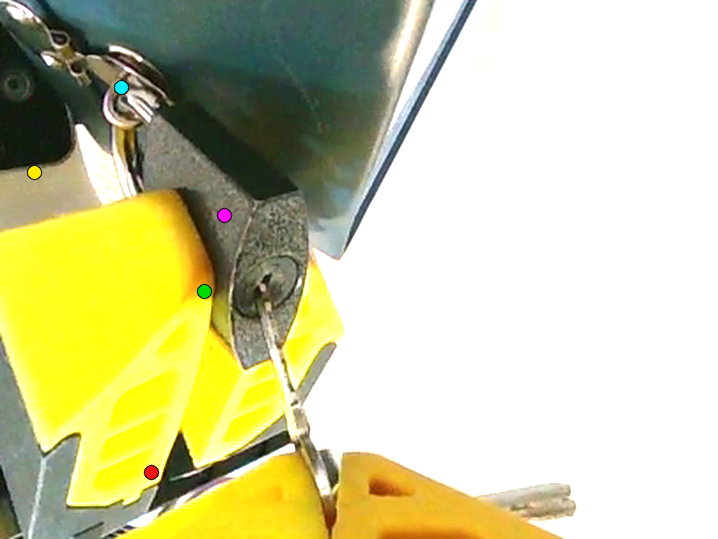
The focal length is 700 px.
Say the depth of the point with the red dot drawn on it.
Approximately 132 mm

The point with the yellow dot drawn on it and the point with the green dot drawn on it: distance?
Approximately 88 mm

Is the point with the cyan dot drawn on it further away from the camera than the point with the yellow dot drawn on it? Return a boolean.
False

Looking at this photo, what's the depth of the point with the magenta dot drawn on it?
Approximately 94 mm

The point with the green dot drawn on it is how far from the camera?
Approximately 99 mm

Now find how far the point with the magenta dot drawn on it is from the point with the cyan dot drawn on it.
Approximately 34 mm

